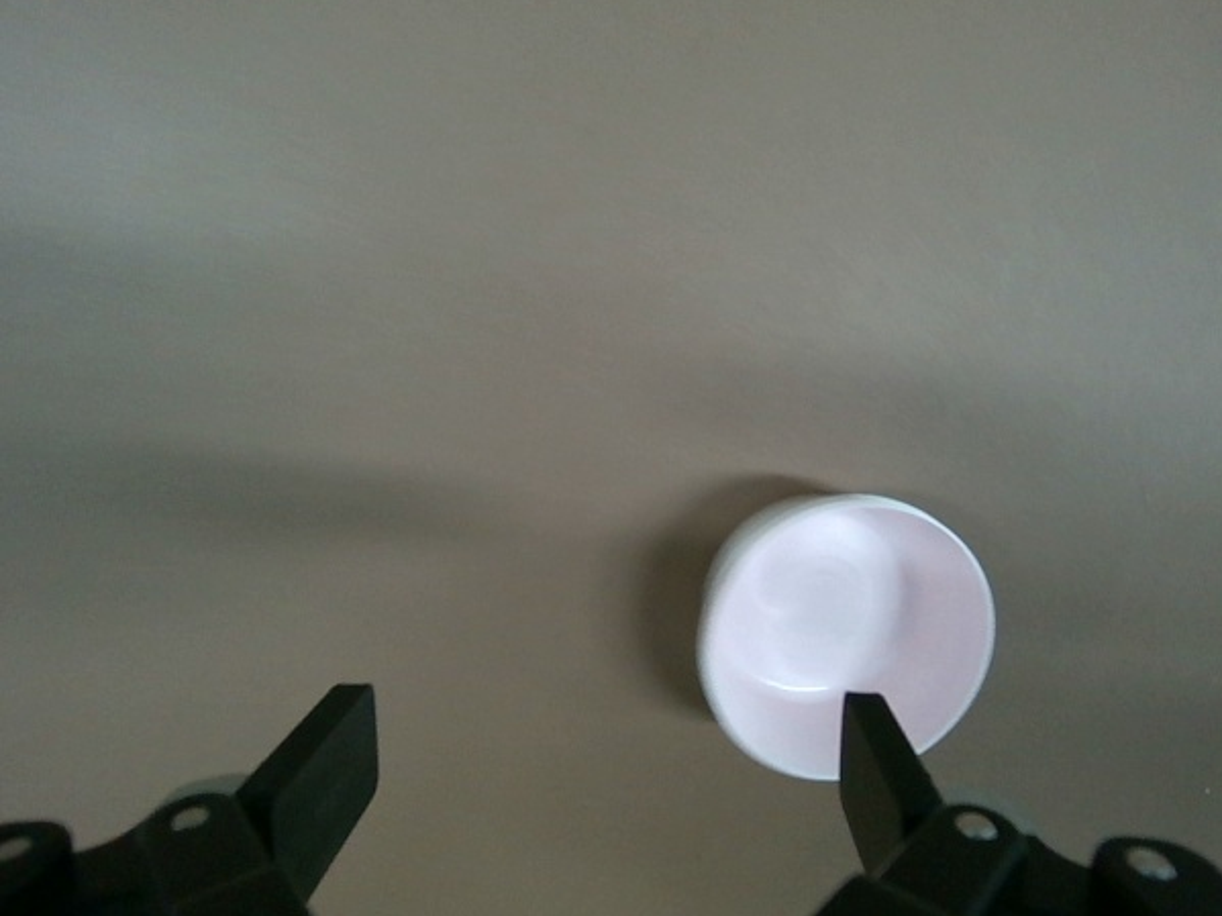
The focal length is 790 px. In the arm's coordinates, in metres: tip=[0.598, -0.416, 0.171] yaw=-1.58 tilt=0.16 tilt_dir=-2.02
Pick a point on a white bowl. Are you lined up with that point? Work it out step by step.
White bowl: pixel (837, 592)
Spot straight below the gripper: (574, 525)
Offset right in the picture ≈ 0.107 m
Offset up in the picture ≈ -0.031 m
Picture right, in the arm's axes = (cos(yaw), sin(yaw)) = (cos(-1.58), sin(-1.58)) = (-0.009, -1.000)
Picture up, in the arm's axes = (-sin(yaw), cos(yaw)) = (1.000, -0.009)
Move = offset right × picture right + offset up × picture up = 0.107 × (-0.009, -1.000) + (-0.031) × (1.000, -0.009) = (-0.032, -0.107) m
Target = tip + move = (0.598, -0.416) + (-0.032, -0.107) = (0.566, -0.523) m
Distance to move = √((-0.032)² + (-0.107)²) = 0.112 m
Lined up (within 0.02 m)? 0.112 ≥ 0.02, so no
